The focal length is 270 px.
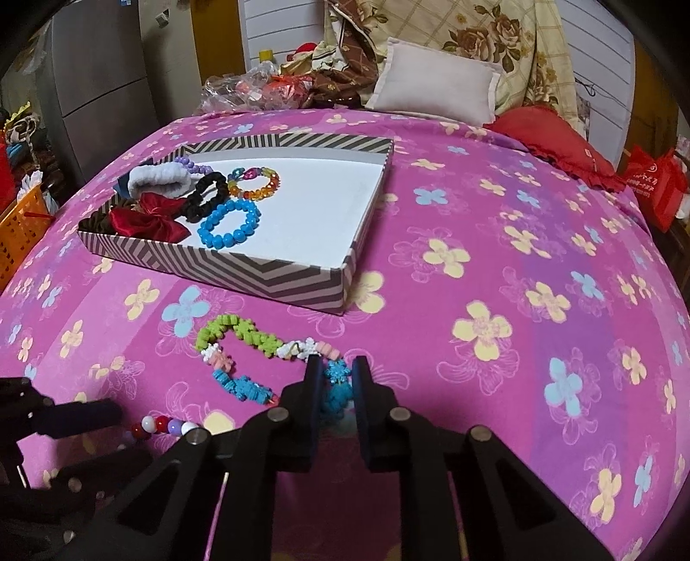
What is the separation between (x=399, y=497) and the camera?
0.088 m

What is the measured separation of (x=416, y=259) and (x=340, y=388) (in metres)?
0.109

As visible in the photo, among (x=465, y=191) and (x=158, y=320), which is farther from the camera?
(x=465, y=191)

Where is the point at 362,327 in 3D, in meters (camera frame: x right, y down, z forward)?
(0.017, 0.018, 0.147)

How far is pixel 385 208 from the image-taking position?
22.6 centimetres

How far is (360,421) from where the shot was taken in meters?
0.084

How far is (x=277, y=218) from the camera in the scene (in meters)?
0.219

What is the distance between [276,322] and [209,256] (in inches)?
2.19

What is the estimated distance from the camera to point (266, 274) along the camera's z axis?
0.459ft

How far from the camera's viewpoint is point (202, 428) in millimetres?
68

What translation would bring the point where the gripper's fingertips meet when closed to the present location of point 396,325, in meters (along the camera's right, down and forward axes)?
(0.035, -0.019, 0.018)

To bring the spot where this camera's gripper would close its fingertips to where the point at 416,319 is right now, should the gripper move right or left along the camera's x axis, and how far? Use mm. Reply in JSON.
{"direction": "right", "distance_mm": 48}

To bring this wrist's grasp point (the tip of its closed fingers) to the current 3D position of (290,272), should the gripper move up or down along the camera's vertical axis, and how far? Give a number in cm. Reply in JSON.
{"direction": "up", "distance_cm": 4.8}

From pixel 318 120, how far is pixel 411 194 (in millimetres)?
364

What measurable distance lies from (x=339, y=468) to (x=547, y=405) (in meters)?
0.121

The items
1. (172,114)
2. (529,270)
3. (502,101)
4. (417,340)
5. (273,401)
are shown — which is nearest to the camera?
(273,401)

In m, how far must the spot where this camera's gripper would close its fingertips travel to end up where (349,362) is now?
0.009

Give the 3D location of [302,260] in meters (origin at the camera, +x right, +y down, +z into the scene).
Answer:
(-0.021, -0.024, 0.183)

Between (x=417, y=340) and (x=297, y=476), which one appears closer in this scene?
(x=297, y=476)

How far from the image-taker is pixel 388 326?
147 millimetres

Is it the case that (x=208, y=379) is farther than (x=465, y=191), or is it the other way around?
(x=465, y=191)

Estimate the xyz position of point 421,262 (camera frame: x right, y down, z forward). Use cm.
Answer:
(6.3, -2.4, 17.9)

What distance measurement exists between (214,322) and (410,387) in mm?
118

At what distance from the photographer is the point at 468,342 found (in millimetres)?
137

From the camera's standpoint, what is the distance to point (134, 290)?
0.581 feet

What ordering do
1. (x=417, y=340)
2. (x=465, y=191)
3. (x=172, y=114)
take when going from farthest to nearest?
(x=172, y=114), (x=465, y=191), (x=417, y=340)

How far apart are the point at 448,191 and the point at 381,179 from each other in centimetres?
9.2
